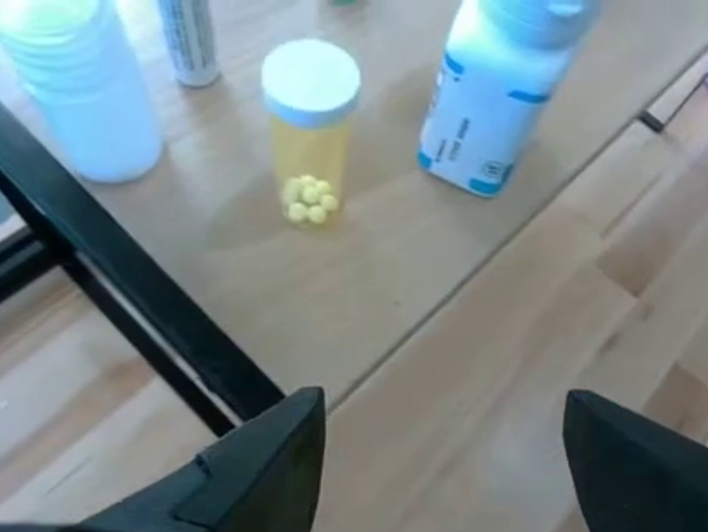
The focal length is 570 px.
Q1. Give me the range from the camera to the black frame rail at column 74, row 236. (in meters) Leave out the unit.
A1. 0.157

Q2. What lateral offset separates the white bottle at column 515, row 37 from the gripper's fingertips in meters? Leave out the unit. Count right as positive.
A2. +0.021

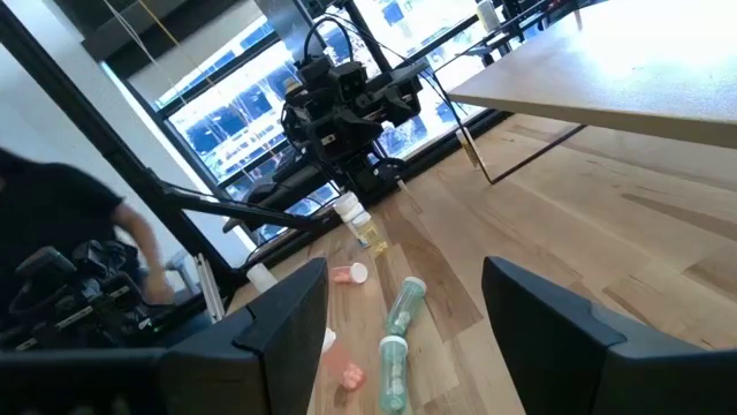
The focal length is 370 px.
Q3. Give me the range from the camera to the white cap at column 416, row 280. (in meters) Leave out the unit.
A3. 0.407

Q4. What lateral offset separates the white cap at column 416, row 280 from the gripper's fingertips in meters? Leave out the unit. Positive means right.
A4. +0.033

